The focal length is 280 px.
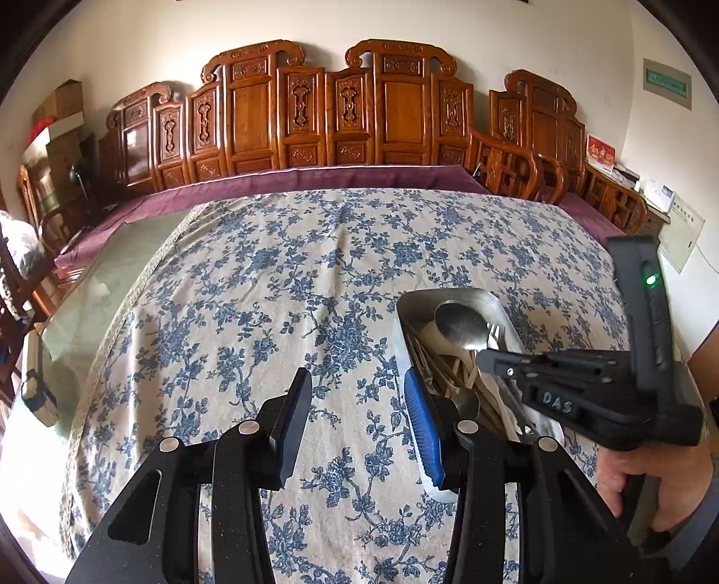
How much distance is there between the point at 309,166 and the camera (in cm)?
114.7

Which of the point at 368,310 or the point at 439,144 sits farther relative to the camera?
the point at 439,144

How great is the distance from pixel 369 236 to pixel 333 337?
0.227 metres

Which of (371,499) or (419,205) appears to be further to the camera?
(419,205)

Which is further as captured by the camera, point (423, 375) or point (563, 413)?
point (423, 375)

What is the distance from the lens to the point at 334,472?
0.683 feet

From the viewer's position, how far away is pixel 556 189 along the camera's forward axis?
2.351 feet

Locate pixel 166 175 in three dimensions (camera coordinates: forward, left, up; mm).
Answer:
(1072, 1012, 685)

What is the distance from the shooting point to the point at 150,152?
39.02 inches

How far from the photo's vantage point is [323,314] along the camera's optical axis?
0.339 metres

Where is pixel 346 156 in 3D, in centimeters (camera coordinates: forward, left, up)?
(113.8, 5.7, 68.5)

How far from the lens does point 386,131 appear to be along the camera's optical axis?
42.39 inches

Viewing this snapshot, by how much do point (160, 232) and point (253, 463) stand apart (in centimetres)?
66.6

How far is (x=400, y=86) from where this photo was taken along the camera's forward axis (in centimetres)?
95.8

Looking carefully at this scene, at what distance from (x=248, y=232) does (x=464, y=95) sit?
4.029ft

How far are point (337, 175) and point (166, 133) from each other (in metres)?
0.988

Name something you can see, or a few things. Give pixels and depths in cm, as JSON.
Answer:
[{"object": "metal tray", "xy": [450, 294], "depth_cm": 30.0}, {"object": "purple cushion", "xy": [315, 178], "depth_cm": 100.8}, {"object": "carved wooden bench", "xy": [315, 117], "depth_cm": 102.5}]

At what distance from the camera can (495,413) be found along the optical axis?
0.233m
